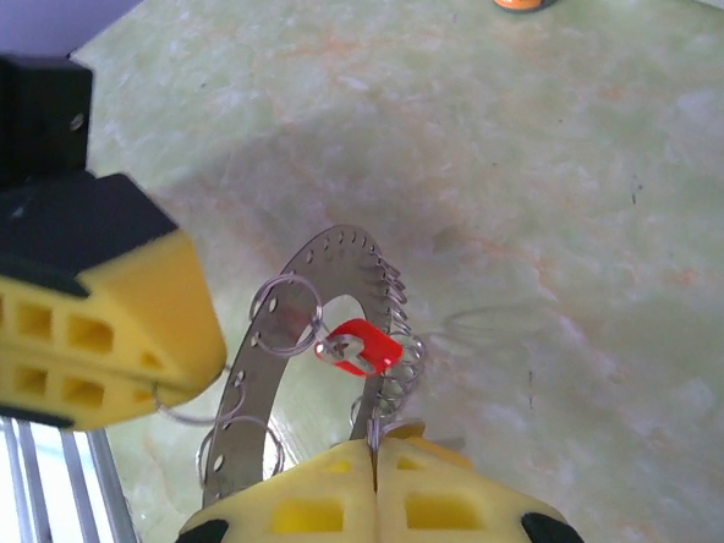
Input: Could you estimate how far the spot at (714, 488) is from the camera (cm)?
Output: 19.2
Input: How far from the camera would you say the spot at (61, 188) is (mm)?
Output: 124
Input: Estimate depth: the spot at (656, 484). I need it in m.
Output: 0.198
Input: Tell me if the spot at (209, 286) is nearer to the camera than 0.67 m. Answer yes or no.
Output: yes
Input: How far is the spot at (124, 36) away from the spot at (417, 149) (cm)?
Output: 37.1
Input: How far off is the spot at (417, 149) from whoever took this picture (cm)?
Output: 31.1
